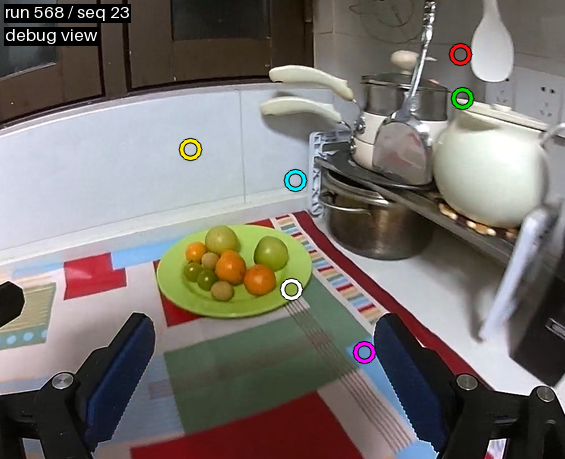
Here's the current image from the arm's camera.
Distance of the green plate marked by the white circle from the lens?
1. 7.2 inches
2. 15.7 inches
2. 15.7 inches
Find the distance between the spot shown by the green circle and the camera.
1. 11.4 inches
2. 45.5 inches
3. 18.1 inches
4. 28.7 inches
3. 18.1 inches
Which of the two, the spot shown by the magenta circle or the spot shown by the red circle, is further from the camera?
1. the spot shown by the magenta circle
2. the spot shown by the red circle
2. the spot shown by the red circle
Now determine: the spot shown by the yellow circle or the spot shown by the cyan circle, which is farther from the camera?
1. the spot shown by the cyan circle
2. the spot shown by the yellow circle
1. the spot shown by the cyan circle
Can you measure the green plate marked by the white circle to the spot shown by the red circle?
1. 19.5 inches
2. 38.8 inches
1. 19.5 inches
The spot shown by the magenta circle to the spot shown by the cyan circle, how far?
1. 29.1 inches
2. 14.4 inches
2. 14.4 inches
